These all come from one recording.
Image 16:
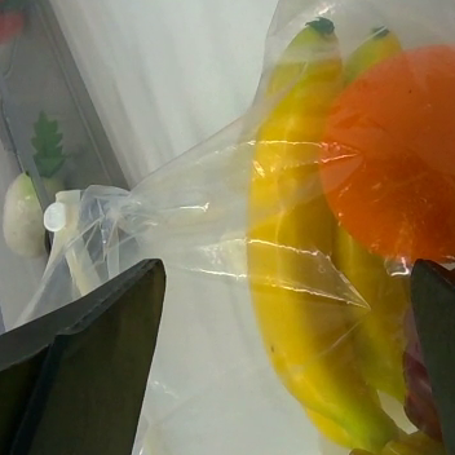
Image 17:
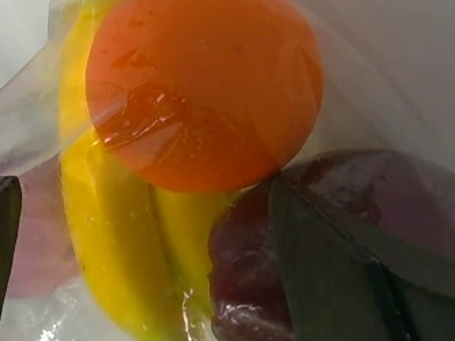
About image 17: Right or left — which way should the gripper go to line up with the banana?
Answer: Left.
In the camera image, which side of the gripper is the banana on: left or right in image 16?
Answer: Right.
